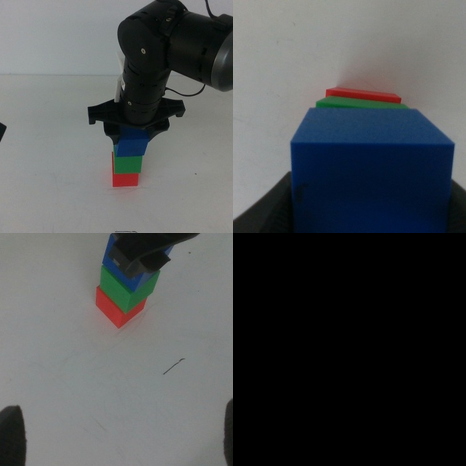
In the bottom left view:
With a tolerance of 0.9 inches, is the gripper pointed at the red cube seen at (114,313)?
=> Nope.
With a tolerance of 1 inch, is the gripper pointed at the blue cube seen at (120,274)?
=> Yep.
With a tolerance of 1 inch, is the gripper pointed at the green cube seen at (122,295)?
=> Yep.
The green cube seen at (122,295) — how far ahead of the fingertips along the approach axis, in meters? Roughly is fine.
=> 0.26 meters.
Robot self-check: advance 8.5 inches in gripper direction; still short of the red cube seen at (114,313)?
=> Yep.
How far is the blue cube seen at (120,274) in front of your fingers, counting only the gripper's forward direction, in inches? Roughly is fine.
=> 10 inches.
